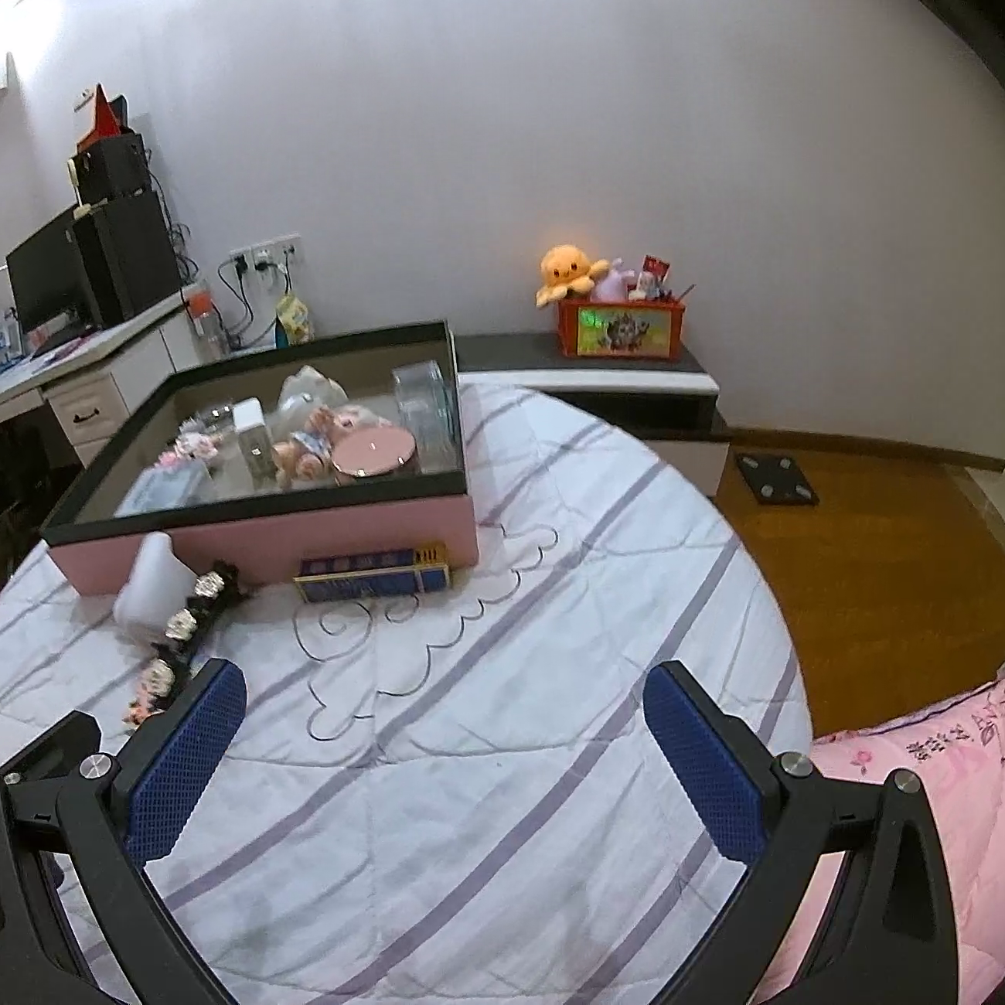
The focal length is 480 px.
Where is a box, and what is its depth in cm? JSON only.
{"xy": [642, 329], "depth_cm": 107.8}
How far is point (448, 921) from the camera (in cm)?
12.3
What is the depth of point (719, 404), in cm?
139.4
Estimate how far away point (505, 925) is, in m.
0.119
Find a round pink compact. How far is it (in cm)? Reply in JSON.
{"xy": [375, 451], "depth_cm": 24.0}
